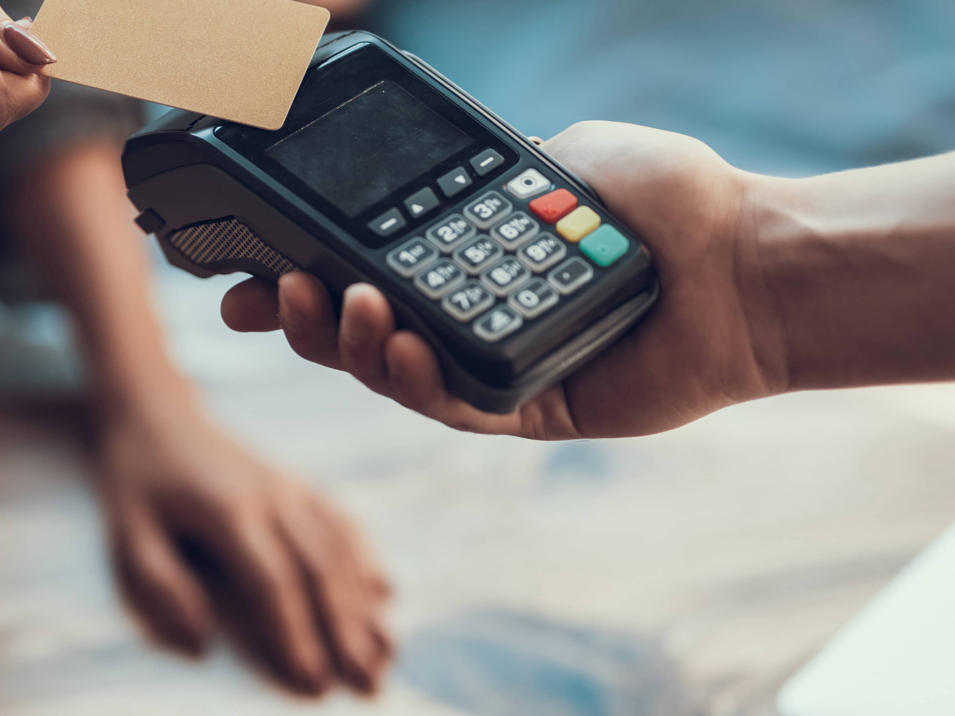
range to the blank gold card near (178, 38) ... 49.8 centimetres
depth reading for the card payment terminal ... 55.3 centimetres
distance from camera to pixel (217, 628) ... 68.3 centimetres
depth reading for pixel (516, 316) ... 52.8 centimetres
camera range to pixel (553, 211) ... 56.7 centimetres
pixel (129, 60) distance from viewpoint ... 49.1 centimetres
Distance (the blank gold card near (178, 38), the card payment terminal near (403, 218)) ... 9.9 centimetres
